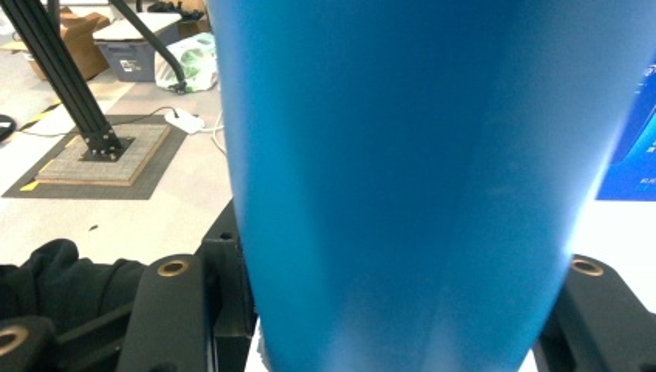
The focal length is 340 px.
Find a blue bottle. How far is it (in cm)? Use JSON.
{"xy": [424, 113], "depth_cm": 3.9}
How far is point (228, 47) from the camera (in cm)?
4.4
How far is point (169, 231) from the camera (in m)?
1.181
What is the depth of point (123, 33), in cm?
204.6
